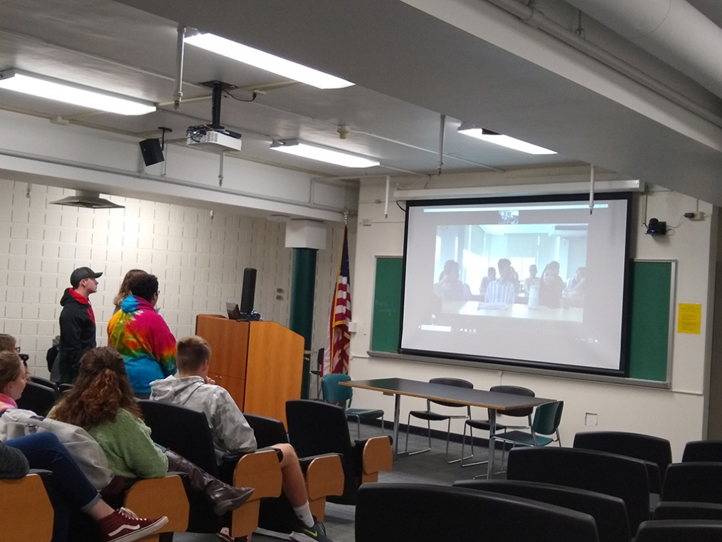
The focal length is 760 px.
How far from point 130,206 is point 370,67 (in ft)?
21.1

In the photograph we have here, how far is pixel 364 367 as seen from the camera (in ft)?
30.5

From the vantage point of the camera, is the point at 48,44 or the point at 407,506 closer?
the point at 407,506

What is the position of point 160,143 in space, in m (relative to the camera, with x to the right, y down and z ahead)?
(-1.99, -1.26, 7.50)

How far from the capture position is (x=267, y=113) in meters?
6.41

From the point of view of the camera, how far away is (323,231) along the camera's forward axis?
9.77 meters

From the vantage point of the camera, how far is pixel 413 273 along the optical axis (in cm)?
895

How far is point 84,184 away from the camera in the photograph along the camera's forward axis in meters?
7.37

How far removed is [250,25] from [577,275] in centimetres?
553

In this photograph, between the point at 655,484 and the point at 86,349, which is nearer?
the point at 655,484

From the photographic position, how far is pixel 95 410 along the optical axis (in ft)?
10.2

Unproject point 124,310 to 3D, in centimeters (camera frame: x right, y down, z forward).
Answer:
(-144, 24, 462)

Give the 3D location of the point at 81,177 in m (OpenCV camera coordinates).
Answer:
(-2.63, -0.88, 7.11)

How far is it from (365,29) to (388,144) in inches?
178

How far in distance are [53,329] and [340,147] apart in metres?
3.80

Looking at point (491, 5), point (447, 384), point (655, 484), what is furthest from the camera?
point (447, 384)

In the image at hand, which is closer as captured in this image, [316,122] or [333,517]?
[333,517]

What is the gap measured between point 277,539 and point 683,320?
14.8 ft

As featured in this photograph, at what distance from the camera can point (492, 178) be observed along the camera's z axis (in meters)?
8.43

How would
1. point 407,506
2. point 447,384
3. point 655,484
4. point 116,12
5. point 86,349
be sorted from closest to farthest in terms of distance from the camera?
point 407,506 → point 655,484 → point 116,12 → point 86,349 → point 447,384

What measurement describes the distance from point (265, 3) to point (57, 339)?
6.48 meters

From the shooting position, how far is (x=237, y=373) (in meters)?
7.61

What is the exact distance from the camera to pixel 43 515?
2.68 m
